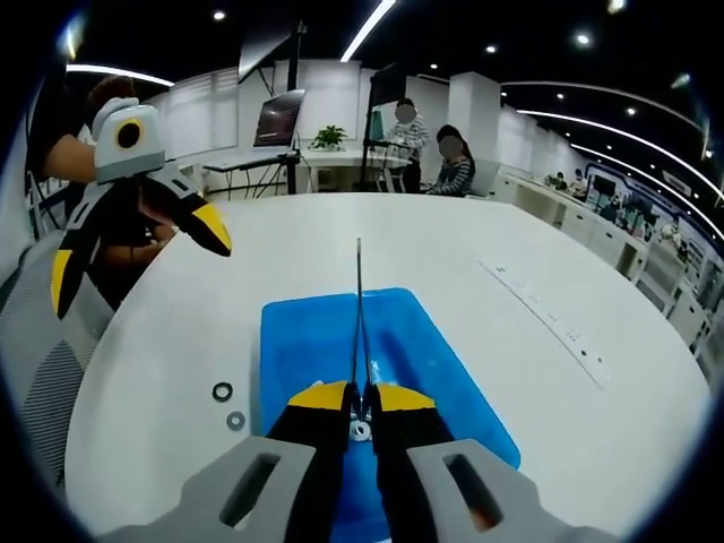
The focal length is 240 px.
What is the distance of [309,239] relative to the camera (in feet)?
1.322

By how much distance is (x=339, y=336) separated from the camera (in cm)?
20.6

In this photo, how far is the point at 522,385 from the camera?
0.173 meters

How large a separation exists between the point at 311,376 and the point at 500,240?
49.4cm

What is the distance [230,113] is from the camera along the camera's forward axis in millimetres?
3017

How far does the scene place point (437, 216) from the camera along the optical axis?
0.574 meters

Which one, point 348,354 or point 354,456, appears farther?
point 348,354

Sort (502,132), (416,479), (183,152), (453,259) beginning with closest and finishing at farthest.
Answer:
1. (416,479)
2. (453,259)
3. (183,152)
4. (502,132)

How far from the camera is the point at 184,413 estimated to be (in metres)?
0.126

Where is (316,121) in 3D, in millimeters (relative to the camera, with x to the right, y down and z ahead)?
(-856, -2783, 3590)

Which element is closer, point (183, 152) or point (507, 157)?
point (183, 152)

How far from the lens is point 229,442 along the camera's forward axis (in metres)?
0.119

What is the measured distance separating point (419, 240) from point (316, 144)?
3051mm

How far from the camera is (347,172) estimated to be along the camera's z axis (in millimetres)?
2670

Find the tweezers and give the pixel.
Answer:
(360,301)

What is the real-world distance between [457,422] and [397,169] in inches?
94.68

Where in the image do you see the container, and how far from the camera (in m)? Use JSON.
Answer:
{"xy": [413, 339], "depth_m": 0.187}

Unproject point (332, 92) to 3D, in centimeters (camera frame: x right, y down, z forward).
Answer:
(-57.5, -333.5, 336.0)

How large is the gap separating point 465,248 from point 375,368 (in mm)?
319
